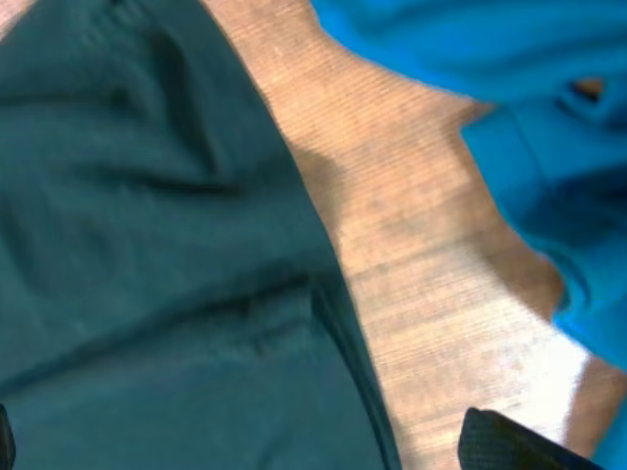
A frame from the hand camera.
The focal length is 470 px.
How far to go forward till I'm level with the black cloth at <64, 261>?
Looks like 5.1 in.
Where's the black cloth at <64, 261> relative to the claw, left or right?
Left, judging by the image.
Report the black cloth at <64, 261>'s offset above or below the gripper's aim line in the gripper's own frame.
Move 0.9 in down.
